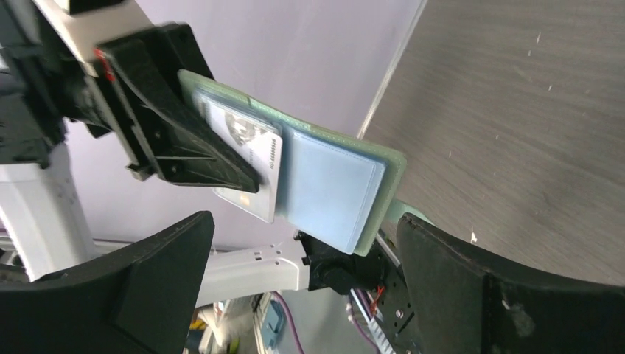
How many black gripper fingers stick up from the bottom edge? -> Two.
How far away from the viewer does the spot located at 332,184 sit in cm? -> 19.5
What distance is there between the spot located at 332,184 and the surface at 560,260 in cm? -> 26.6
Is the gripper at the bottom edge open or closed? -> It's open.
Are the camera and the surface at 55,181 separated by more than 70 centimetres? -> no
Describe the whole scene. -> A black robot gripper on the left holds a flat item with a pale blue panel and a greenish border, next to a white printed card or label. Two dark fingers rise from the bottom edge, with a dark wood-grain surface on the right and a pale surface on the left. White robot arm parts, cables and some blurry clutter are visible in the lower left and bottom middle.
